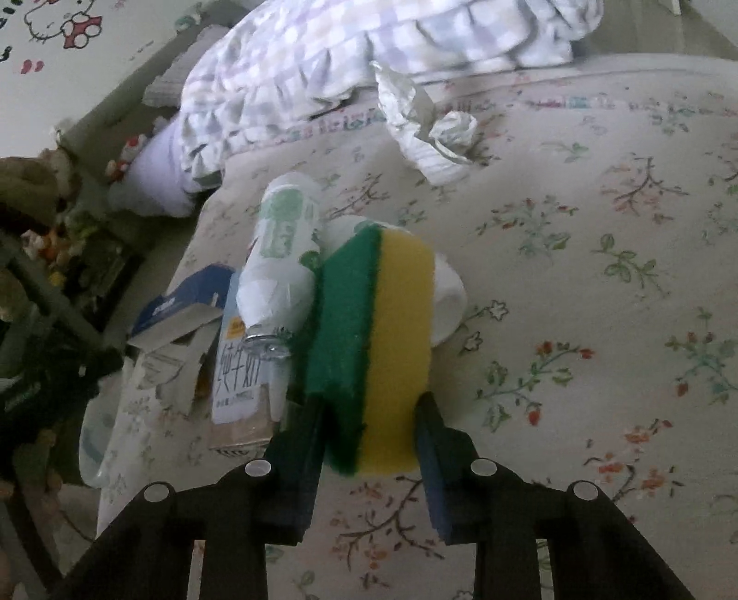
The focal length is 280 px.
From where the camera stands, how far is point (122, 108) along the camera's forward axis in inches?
41.08

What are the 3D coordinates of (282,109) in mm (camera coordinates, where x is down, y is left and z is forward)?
(-226, 100, 317)

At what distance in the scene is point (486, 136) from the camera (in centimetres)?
20.2

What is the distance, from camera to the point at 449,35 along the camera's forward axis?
0.627 ft

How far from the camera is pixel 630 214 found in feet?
0.421

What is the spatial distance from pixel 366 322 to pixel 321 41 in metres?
0.297

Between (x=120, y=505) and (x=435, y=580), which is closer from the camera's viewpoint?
(x=435, y=580)

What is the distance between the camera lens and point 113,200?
1.104 meters

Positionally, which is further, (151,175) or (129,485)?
(151,175)

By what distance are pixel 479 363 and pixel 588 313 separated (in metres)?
0.054

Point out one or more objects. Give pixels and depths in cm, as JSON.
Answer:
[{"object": "floral bedcover", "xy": [577, 277], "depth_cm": 13.2}, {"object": "opened blue box", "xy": [185, 300], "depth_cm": 21.9}, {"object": "white cup", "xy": [448, 296], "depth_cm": 14.0}, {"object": "white plastic bottle", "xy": [282, 249], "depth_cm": 14.9}, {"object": "milk carton", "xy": [240, 369], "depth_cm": 15.6}]

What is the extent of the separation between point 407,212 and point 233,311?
0.407 ft

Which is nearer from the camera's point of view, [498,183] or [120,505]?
[498,183]

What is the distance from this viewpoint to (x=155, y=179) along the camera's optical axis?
849mm

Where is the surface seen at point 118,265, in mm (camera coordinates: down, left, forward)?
(-218, 1227, 1266)

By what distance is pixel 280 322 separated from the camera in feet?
0.445

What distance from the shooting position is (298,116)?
31.8 centimetres

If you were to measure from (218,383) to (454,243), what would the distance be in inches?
5.80
